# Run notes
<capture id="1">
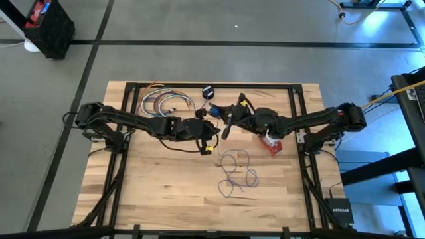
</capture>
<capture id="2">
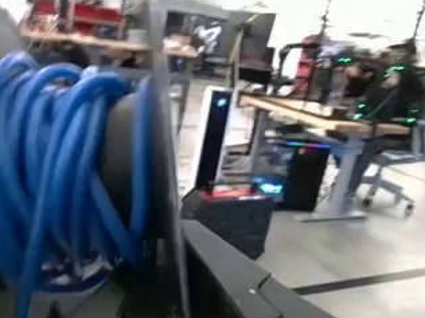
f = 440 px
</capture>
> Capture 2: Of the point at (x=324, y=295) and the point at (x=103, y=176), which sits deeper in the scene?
the point at (x=324, y=295)
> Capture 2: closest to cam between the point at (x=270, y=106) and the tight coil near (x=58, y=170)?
the tight coil near (x=58, y=170)
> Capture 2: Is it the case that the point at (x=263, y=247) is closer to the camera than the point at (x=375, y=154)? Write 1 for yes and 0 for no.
1
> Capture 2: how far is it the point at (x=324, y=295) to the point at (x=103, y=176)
7.8 feet
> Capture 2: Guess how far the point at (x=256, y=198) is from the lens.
7.8 feet
